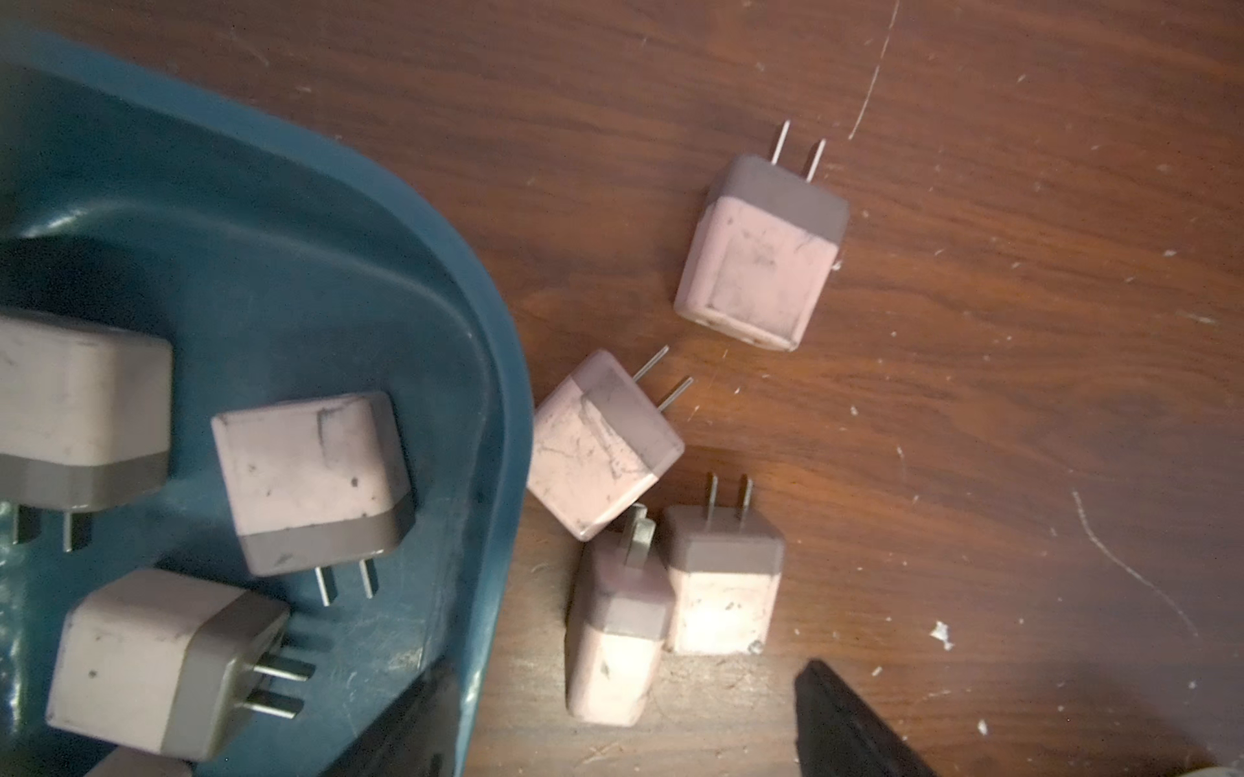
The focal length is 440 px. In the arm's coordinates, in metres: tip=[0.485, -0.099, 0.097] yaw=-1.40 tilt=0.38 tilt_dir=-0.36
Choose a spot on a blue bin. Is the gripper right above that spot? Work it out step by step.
Blue bin: at (196, 225)
Where the gripper would land: (595, 555)
Error right in the picture ≈ -0.114 m
Error up in the picture ≈ 0.096 m
Picture right, in the arm's axes = (cos(yaw), sin(yaw)) = (cos(-1.40), sin(-1.40)) = (0.170, -0.985)
Picture up, in the arm's axes = (-sin(yaw), cos(yaw)) = (0.985, 0.170)
Move = error right × picture right + error up × picture up = -0.114 × (0.170, -0.985) + 0.096 × (0.985, 0.170) = (0.075, 0.129) m
Goal = tip + move = (0.485, -0.099) + (0.075, 0.129) = (0.560, 0.030) m
Distance to move = √(0.075² + 0.129²) = 0.149 m
Lined up (within 0.02 m)? 0.149 ≥ 0.02, so no
